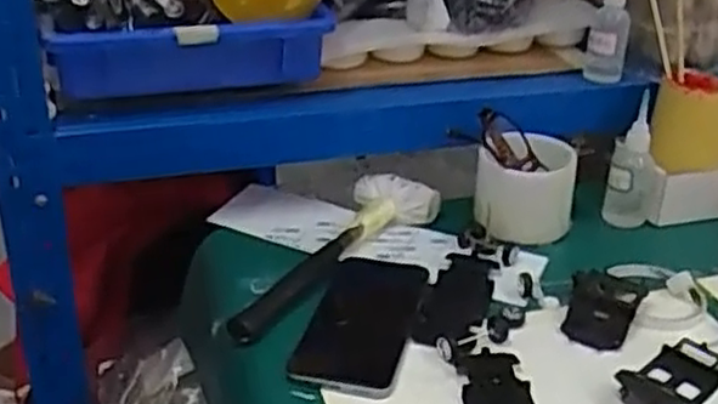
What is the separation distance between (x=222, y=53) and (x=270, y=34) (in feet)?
0.143

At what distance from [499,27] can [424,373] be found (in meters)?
0.413

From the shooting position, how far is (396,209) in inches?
31.26

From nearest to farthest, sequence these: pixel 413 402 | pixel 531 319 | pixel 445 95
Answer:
pixel 413 402 < pixel 531 319 < pixel 445 95

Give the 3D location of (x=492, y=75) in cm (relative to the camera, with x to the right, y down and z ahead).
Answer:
(13.4, -12.7, 86.0)

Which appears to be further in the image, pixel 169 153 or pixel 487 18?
pixel 487 18

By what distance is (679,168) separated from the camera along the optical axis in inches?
31.58

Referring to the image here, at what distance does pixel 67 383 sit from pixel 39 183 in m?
0.197

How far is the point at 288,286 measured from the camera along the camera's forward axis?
685 mm

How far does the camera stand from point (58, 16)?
28.17 inches

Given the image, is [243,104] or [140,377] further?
[140,377]

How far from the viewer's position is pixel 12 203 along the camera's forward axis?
0.728 metres

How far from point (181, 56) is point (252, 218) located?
6.35 inches

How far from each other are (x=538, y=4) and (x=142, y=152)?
49.6 cm

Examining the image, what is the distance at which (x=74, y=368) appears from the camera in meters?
0.793

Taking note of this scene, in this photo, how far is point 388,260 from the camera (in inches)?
29.71

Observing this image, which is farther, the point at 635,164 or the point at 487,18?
the point at 487,18

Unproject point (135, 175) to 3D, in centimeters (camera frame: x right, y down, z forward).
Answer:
(-19.3, -2.3, 74.9)

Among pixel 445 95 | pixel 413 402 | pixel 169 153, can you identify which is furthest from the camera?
pixel 445 95

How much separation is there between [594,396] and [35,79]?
486mm

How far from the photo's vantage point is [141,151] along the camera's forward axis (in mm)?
735

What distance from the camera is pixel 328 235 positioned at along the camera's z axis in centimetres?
77.0

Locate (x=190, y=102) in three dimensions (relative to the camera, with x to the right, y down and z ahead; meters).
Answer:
(-0.145, -0.086, 0.743)
